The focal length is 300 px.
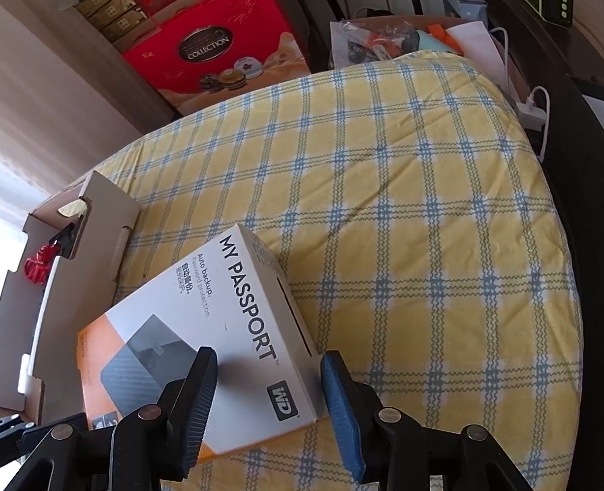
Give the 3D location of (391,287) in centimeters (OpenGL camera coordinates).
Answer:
(4.6, -2.1, -15.1)

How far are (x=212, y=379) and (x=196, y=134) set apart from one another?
248mm

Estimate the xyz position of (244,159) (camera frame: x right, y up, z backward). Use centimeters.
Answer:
(-4.4, 6.9, -23.3)

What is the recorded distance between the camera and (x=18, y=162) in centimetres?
32.2

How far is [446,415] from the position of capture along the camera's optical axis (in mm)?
113

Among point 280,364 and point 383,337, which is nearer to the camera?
point 280,364

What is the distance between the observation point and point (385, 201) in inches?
6.88

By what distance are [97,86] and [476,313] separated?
73.0cm

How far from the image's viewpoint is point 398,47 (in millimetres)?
481

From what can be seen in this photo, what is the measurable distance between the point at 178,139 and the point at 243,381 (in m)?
0.26

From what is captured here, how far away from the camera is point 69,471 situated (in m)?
0.04

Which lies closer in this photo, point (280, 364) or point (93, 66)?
point (280, 364)

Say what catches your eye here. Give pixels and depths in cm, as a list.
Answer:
- red gift box (215, 44): 48.0 cm

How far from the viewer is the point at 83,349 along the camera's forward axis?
0.490ft

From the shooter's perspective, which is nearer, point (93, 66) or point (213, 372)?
point (213, 372)

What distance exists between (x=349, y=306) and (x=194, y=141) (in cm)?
22.1

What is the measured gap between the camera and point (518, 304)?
12.3 centimetres

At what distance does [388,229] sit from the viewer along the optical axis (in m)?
0.17
